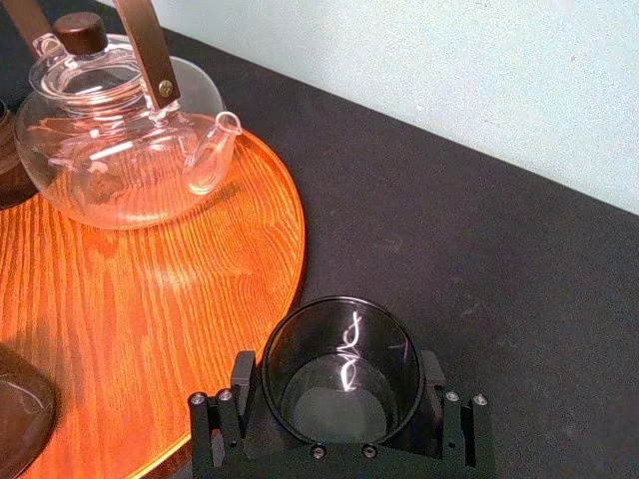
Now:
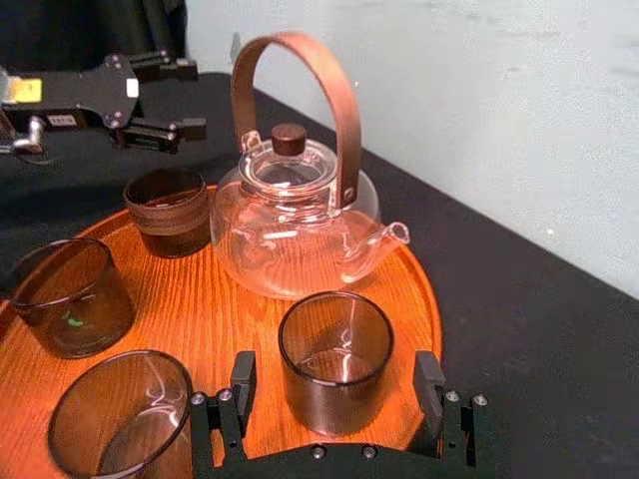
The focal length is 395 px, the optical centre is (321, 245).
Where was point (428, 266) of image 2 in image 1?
[297, 165]
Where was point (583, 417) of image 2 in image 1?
[449, 279]
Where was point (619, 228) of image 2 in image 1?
[476, 89]
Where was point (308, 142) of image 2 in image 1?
[111, 36]
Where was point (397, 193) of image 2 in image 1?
[263, 94]
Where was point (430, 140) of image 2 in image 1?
[287, 28]
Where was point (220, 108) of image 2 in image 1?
hidden
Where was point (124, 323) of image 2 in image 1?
out of view
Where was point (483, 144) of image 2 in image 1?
[338, 21]
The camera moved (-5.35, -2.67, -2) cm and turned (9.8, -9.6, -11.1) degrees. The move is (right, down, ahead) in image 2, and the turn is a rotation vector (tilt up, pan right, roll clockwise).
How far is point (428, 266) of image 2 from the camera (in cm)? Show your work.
In image 1: (297, 165)
Lens distortion: small
Without the rotation = (297, 165) rotated by (-9.8, 9.6, 11.1) degrees = (372, 236)
Parallax in x = 372 - 428 = -56 px
Pixels from centre = 372 - 321 = 51 px
Depth = (focal length * move right - pixels from centre * move ahead) / parallax = (395 * (-5.35) - 51 * (-2)) / (-56) = (-2113.25 - (-102)) / (-56) = -2011.25 / (-56) = 35.9 cm
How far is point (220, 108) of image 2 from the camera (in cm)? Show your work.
In image 1: hidden, so can't triangulate
Depth: about 66.1 cm
